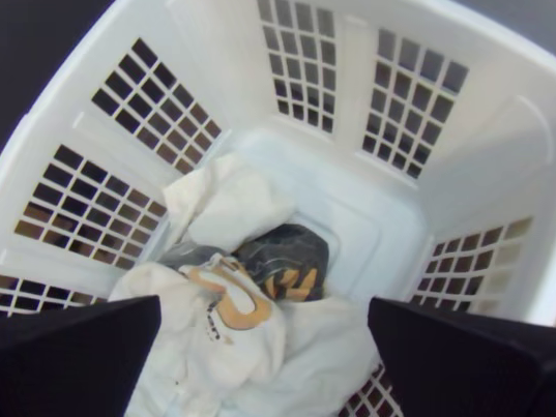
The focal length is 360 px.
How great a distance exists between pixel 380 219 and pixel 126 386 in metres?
0.40

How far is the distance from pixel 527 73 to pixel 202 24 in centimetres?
30.6

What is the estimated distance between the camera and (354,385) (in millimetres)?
356

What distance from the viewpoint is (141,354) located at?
92 millimetres

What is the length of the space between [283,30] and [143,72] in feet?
0.49

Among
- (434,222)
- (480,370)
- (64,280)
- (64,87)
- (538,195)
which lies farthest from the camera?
(434,222)

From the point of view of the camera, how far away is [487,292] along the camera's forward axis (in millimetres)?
215

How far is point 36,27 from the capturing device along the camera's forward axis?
0.61 meters

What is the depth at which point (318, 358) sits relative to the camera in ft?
1.21

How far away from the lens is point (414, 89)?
28.9 centimetres

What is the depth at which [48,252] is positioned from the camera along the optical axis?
0.32 meters

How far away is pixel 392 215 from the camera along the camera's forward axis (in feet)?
1.44

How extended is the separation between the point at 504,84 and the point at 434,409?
0.24m

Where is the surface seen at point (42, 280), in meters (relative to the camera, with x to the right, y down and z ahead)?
(-0.258, 0.079, 0.326)

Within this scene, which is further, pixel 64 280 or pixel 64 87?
pixel 64 280

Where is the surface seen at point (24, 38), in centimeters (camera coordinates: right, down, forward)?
(-57.3, -39.5, 59.5)

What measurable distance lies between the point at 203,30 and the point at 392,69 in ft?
0.65

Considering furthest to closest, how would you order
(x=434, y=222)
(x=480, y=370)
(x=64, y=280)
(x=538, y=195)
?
(x=434, y=222)
(x=64, y=280)
(x=538, y=195)
(x=480, y=370)

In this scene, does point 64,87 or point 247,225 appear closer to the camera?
point 64,87

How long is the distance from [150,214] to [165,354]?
17.8 centimetres

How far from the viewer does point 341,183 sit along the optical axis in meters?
0.46

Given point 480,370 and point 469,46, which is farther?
point 469,46

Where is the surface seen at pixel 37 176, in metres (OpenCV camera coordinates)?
(-0.229, -0.032, 0.285)
